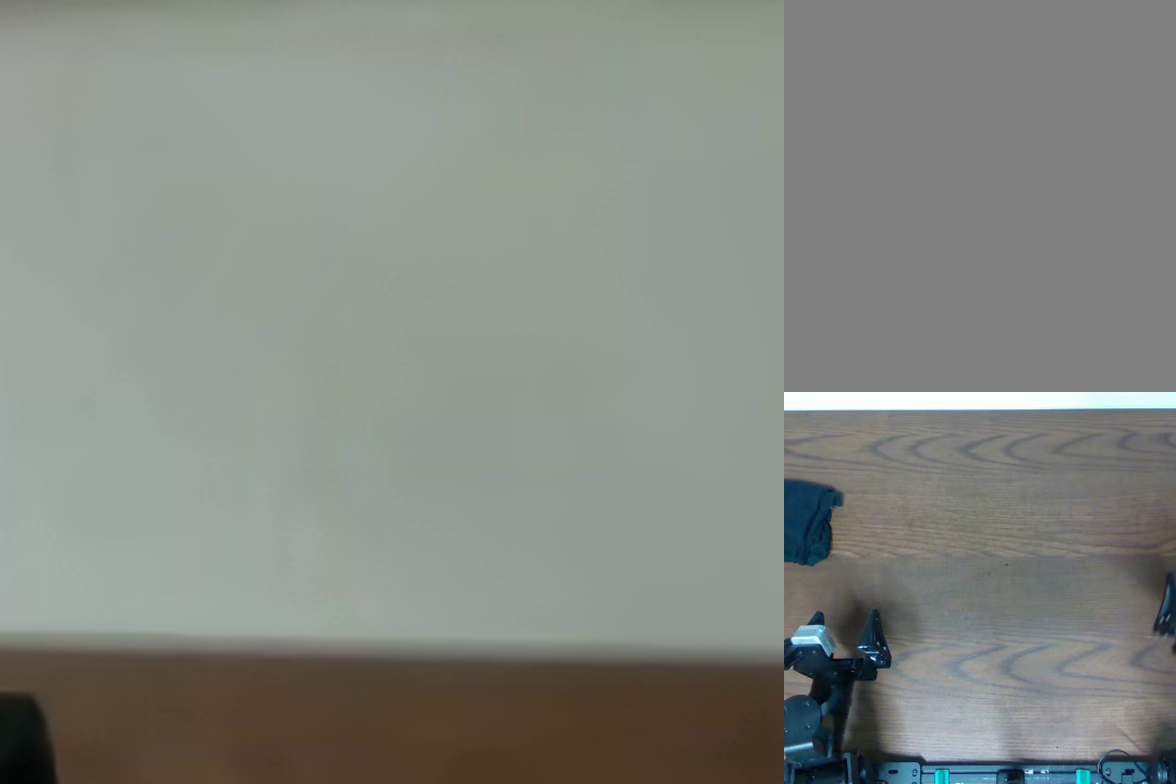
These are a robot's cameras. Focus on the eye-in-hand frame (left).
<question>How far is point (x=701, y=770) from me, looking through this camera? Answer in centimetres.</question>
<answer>57.8</answer>
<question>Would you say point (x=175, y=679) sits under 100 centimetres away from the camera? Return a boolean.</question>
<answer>true</answer>
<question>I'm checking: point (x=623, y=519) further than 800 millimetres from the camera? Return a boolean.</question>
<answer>false</answer>
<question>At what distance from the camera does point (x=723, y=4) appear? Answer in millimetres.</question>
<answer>534</answer>
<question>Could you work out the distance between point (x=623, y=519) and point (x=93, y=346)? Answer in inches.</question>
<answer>11.8</answer>
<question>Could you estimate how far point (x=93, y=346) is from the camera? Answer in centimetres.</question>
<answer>68.8</answer>
